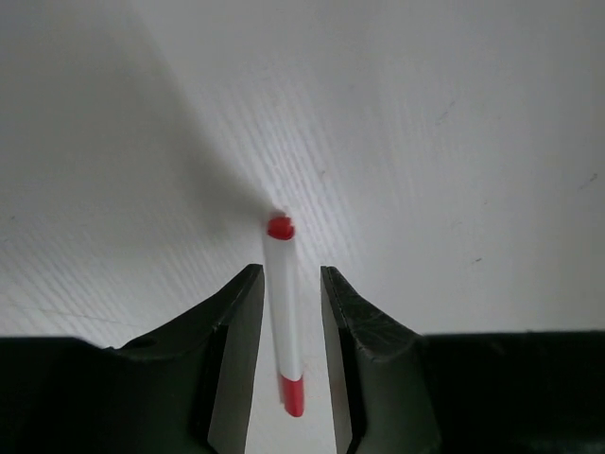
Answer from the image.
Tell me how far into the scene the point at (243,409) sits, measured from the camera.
11.2 centimetres, roughly.
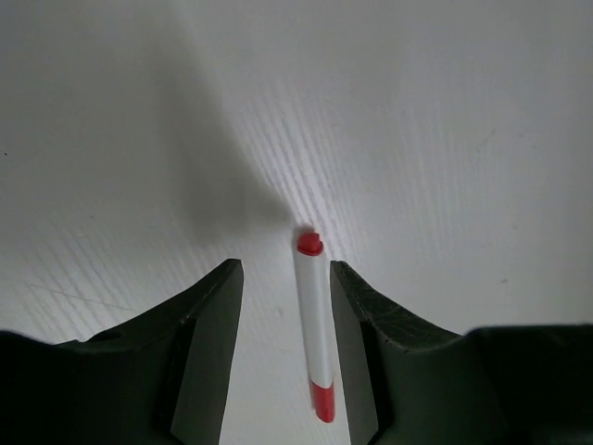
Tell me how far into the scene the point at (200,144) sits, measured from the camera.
14.2 centimetres, roughly.
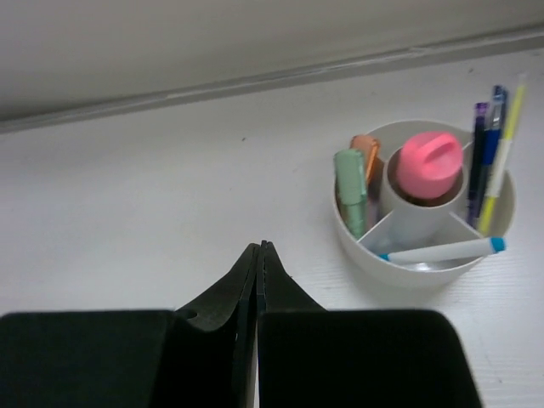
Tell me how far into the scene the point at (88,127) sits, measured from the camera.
55.0 centimetres, roughly.
